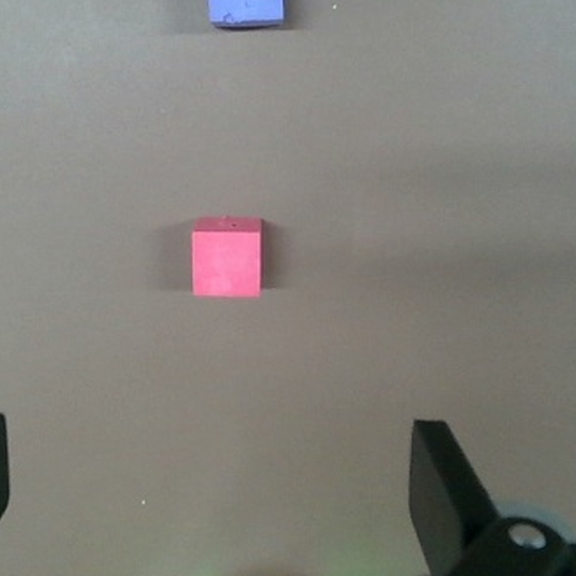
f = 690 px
Along the gripper's pointing direction, would the pinkish-red block seen at <225, 241> lie beyond a 0.3 metres advance?
a) Yes b) No
a
Follow the gripper's pointing line: does it get within 0.042 metres of the pinkish-red block seen at <225, 241>?
a) Yes b) No
a
